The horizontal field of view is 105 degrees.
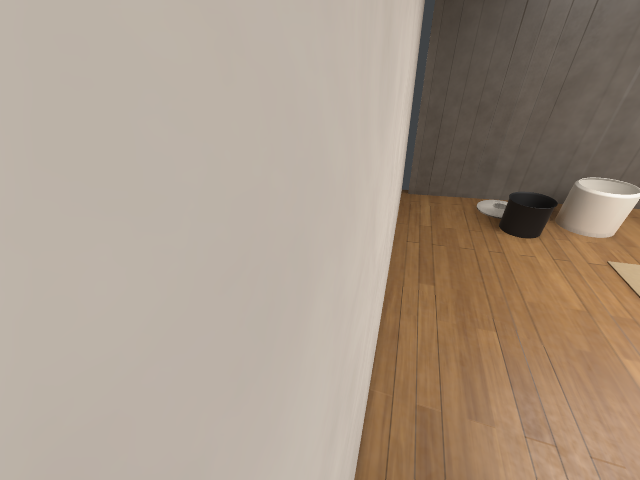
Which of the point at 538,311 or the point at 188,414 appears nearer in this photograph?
the point at 188,414

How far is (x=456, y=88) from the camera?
2813mm

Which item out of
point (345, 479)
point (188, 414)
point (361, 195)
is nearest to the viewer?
point (188, 414)

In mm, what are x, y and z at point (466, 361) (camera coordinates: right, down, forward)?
(943, 782, 1586)

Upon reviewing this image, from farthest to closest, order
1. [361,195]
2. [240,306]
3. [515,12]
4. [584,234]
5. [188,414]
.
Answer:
[584,234]
[515,12]
[361,195]
[240,306]
[188,414]

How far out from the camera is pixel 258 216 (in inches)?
4.23

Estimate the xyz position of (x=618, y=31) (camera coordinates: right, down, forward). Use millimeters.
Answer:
(2697, -1884, 2226)

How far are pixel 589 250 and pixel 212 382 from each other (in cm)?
347.4

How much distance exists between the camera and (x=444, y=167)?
10.866ft

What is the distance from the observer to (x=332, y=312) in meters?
0.271

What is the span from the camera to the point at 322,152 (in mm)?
175

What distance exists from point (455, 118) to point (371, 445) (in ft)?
10.955

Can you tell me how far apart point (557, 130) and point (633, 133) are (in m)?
0.652

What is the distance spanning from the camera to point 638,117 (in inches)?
97.74

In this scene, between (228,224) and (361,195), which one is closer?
(228,224)

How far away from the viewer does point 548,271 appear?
2.179m

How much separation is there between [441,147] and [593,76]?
1.417 m

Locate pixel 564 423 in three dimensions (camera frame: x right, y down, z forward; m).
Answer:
(1.277, 0.958, 1.287)

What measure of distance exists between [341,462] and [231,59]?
2.392 ft

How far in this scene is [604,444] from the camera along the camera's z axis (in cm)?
120.8

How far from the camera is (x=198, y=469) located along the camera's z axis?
0.091 meters

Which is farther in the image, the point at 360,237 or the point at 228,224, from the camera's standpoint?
the point at 360,237

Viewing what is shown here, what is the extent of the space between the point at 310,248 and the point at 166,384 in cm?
11.7
